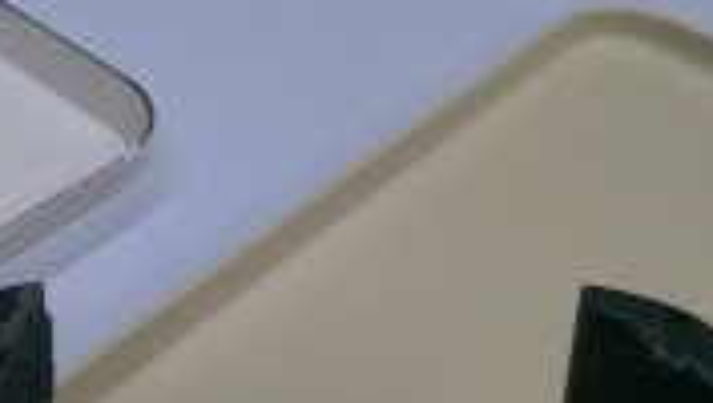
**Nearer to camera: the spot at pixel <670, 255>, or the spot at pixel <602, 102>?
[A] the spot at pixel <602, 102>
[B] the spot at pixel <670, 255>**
B

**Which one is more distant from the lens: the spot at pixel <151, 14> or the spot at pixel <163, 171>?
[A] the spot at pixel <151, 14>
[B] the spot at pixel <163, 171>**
A

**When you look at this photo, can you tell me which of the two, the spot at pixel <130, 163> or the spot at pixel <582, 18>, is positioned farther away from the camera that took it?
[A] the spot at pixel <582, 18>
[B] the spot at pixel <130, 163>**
A

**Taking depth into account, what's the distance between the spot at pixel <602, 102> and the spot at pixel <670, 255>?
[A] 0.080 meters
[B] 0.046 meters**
A

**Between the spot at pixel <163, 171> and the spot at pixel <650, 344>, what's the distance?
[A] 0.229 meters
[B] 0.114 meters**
A

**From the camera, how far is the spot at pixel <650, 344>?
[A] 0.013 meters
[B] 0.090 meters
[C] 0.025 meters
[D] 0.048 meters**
B

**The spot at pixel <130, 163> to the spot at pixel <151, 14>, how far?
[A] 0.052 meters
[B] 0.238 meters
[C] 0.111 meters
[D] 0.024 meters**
C

